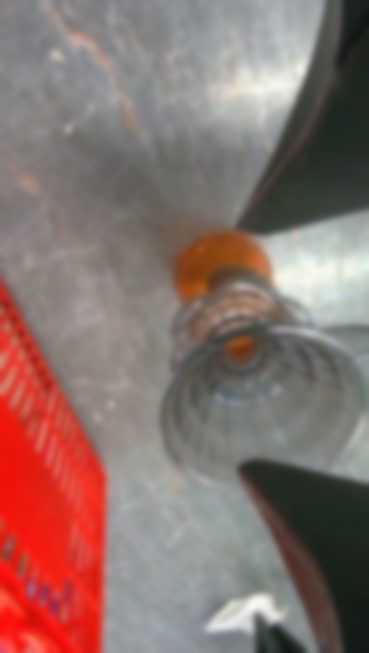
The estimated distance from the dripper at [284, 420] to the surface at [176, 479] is 0.29 metres.
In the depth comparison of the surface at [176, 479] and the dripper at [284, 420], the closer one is the dripper at [284, 420].
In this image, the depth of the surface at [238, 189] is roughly 0.35 metres.
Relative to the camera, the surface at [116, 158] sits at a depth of 0.34 metres.
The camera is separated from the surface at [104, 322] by 0.40 metres.
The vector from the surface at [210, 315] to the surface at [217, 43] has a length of 0.21 metres.
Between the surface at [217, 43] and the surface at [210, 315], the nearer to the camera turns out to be the surface at [210, 315].
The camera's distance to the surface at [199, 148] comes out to 0.34 metres.
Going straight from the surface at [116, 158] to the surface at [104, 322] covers 0.15 metres.
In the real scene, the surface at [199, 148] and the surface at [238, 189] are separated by 0.05 metres, point to point.
